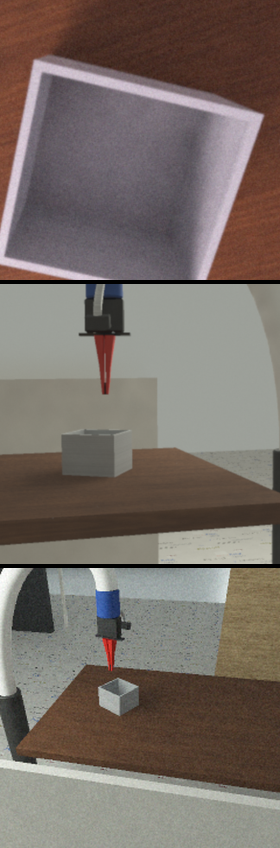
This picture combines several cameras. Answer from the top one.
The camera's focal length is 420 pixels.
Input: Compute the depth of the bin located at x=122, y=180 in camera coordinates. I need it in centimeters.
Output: ~26.1cm
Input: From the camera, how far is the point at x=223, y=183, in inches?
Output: ~7.9in
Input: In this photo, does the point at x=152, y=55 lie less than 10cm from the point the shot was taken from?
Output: No
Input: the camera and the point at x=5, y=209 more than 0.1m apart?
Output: Yes
